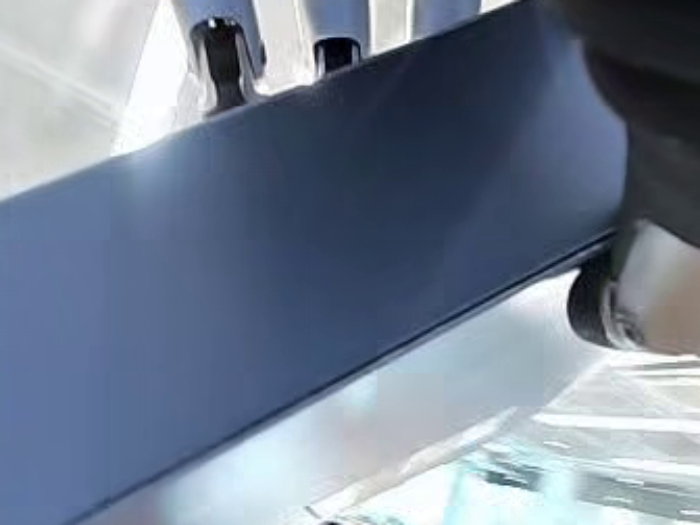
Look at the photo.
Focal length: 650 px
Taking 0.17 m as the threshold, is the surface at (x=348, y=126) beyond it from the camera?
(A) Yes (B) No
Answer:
B
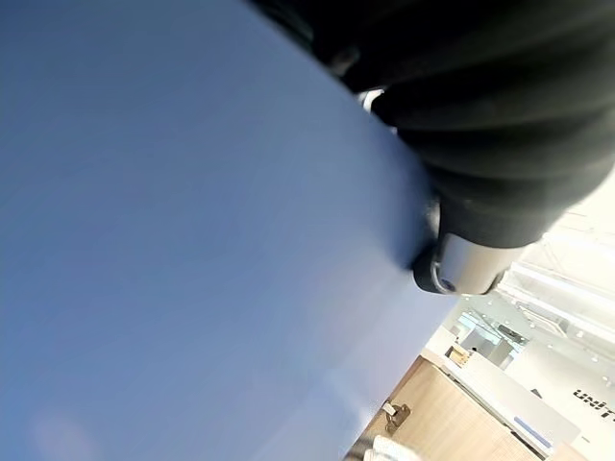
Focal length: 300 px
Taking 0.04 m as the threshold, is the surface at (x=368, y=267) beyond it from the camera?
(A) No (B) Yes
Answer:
B
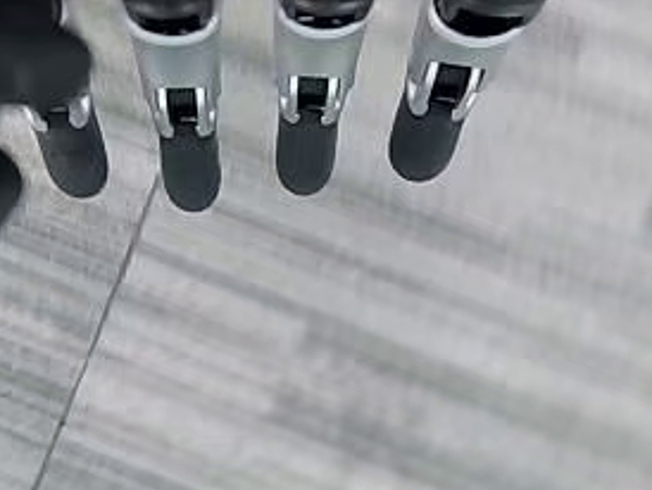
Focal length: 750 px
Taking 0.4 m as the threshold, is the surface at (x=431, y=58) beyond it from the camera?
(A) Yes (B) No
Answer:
B
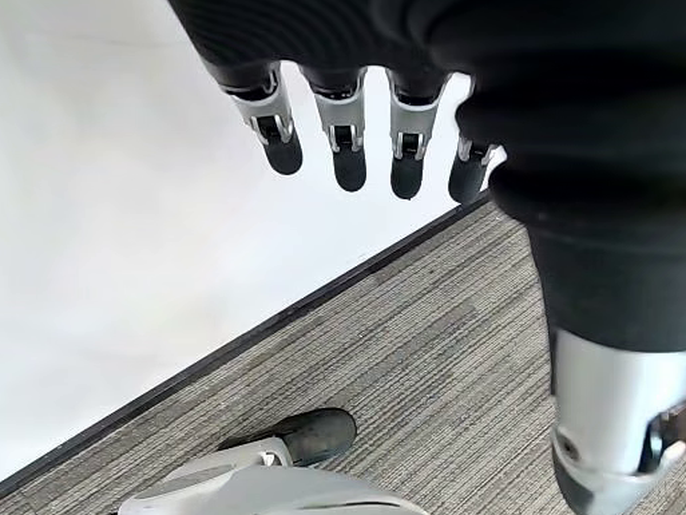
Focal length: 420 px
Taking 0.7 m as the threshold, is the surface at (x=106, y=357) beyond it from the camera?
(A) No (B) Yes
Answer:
A
